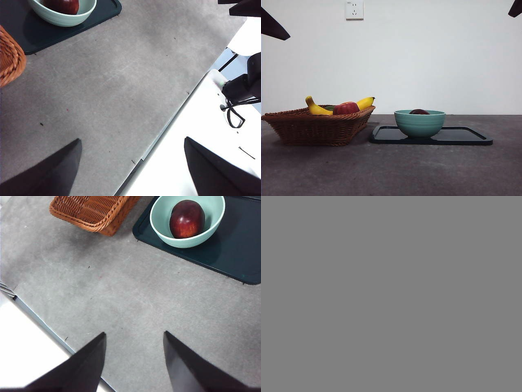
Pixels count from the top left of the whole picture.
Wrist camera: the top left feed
<question>Tool tip moves 10 cm along its heading. Still short of the bowl at <61, 18> afterwards? Return JSON.</question>
<answer>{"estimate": true}</answer>
<question>is the bowl at <61, 18> more right than the gripper fingers
Return JSON.</question>
<answer>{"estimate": false}</answer>
<question>In the gripper's frame of reference, is the bowl at <61, 18> up or down from the jaws' axis, and how much? Answer in cm. Return JSON. Positive means down.</question>
<answer>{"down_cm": -8.8}</answer>
